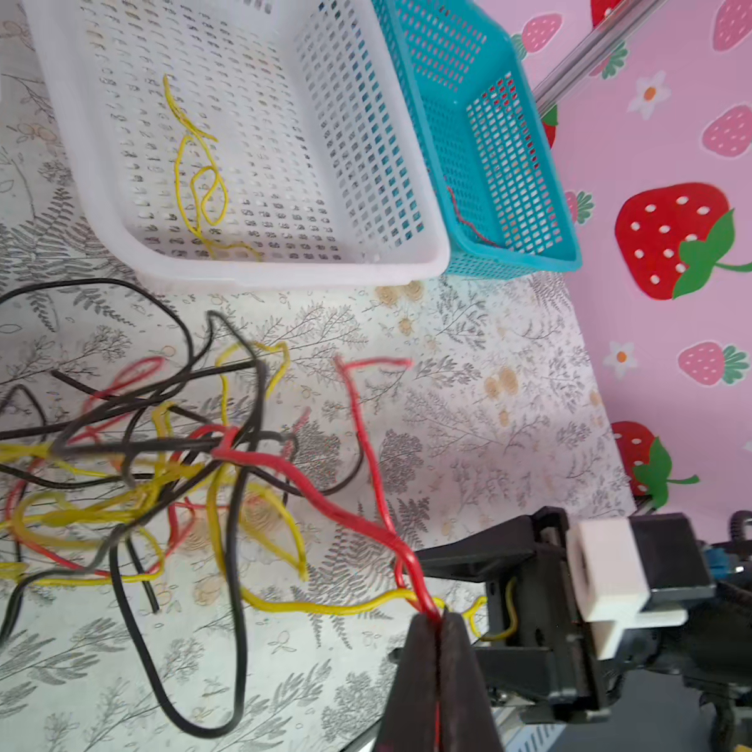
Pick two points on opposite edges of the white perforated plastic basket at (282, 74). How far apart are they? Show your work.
True size ≈ 26.3 cm
Edges: (65, 146), (418, 146)
Size in the image = 418 − 65 = 353 px
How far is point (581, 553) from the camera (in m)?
0.177
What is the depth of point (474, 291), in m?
0.572
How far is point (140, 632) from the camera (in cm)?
26.1
